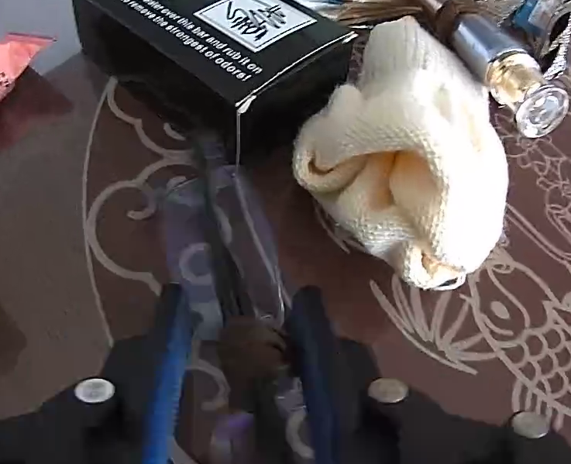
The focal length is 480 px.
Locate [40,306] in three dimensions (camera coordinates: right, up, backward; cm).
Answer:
(-7.1, -2.4, -12.6)

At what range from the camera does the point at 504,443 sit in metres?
0.073

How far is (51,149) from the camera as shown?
156 mm

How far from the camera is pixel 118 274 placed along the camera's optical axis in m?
0.135

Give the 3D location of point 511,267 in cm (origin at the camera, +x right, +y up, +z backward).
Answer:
(7.7, -1.4, -15.0)

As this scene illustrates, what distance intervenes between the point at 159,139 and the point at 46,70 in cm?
6.9

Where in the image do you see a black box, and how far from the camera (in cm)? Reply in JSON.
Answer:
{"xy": [214, 34], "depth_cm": 14.4}

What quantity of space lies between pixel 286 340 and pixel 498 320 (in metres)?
0.074

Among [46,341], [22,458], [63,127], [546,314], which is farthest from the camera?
[63,127]

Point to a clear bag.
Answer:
(229, 235)

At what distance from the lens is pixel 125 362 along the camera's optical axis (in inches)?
3.49

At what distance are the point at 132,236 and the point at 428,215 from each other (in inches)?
3.45

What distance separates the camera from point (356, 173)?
124 mm

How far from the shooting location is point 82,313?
5.00 inches

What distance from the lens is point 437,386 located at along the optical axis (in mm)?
127

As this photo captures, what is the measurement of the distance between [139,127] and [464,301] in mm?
127

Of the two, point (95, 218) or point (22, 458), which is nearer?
point (22, 458)

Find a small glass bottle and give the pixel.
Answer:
[516, 80]

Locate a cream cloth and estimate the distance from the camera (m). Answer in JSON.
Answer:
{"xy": [407, 158], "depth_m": 0.112}

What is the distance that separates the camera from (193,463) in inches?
4.34

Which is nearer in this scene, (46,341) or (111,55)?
(46,341)
